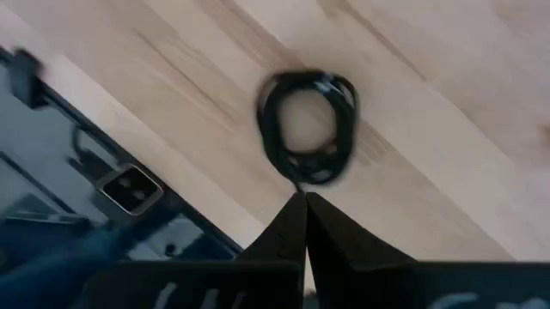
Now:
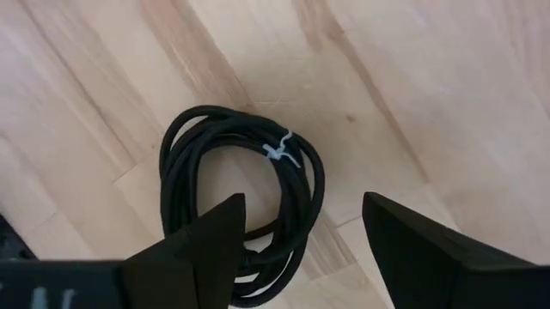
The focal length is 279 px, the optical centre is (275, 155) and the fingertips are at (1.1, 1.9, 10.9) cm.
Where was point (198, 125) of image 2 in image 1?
[274, 88]
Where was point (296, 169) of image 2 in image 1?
[340, 95]
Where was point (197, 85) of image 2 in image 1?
[263, 61]
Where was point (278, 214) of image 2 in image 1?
[334, 127]
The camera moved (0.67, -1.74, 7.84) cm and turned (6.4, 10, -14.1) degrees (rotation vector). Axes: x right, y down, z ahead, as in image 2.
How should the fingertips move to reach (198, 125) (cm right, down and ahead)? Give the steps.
In image 1: (274, 88)
Lens distortion: small
With the camera's turn undone = (274, 88) rotated by (-6.4, -10, 14.1) degrees = (238, 115)
Shift in x = 238 - 198 = 40 px
Pixels from centre = 238 - 275 = -37 px
Depth = (focal length × move right - pixels from centre × move ahead) / shift = (279 × 0.67 - (-37) × 7.84) / 40 = (186.93 - (-290.08)) / 40 = 477.01 / 40 = 11.9 cm
Right of the camera = (x - centre x) × depth / focal length = (198 - 275) × 11.9 / 279 = -3.3 cm
Down from the camera = (y - centre y) × depth / focal length = (125 - 155) × 11.9 / 279 = -1.3 cm
From the fingertips = (right, down, depth) - fingertips = (-3.3, -1.3, 11.9) - (1.1, 1.9, 10.9) = (-4.4, -3.2, 1.0) cm
Would closing now pinch that exact spot? no
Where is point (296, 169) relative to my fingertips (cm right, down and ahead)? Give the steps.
In image 1: (340, 95)
Lens distortion: small
With the camera's turn undone = (340, 95) rotated by (-6.4, -10, 14.1) degrees = (298, 139)
Shift in y = 139 - 169 = -30 px
Pixels from centre = 139 - 155 = -16 px
Depth = (focal length × move down - pixels from centre × move ahead) / shift = (279 × (-1.74) - (-16) × 7.84) / (-30) = (-485.46 - (-125.44)) / (-30) = -360.02 / (-30) = 12.0 cm
Right of the camera = (x - centre x) × depth / focal length = (296 - 275) × 12.0 / 279 = 0.9 cm
Down from the camera = (y - centre y) × depth / focal length = (169 - 155) × 12.0 / 279 = 0.6 cm
From the fingertips = (right, down, depth) - fingertips = (0.9, 0.6, 12.0) - (1.1, 1.9, 10.9) = (-0.2, -1.3, 1.1) cm
Would closing now pinch that exact spot? maybe
